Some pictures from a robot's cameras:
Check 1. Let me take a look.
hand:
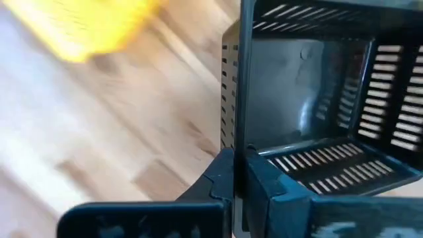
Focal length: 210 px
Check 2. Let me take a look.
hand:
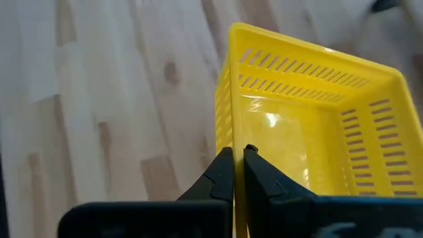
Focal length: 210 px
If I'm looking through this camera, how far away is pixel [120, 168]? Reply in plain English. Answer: 26.7 cm, roughly.
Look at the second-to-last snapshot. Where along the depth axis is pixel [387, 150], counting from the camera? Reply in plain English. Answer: About 18.5 cm from the camera.
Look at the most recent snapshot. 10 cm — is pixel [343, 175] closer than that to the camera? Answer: No.
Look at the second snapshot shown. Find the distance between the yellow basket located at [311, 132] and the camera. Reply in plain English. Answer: It's roughly 19.6 cm from the lens.
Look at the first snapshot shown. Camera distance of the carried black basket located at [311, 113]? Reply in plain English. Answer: It's about 20.2 cm away.
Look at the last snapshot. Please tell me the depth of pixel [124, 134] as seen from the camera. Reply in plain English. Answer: It's about 27.3 cm away.
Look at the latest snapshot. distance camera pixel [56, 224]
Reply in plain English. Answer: Approximately 26.3 cm.
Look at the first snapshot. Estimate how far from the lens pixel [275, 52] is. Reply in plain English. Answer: I'd estimate 18.1 cm.
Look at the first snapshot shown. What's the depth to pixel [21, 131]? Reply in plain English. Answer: I'd say 20.8 cm.
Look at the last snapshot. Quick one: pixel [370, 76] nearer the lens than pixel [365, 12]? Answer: Yes.
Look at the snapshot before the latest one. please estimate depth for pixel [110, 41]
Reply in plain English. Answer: I'd say 19.0 cm.
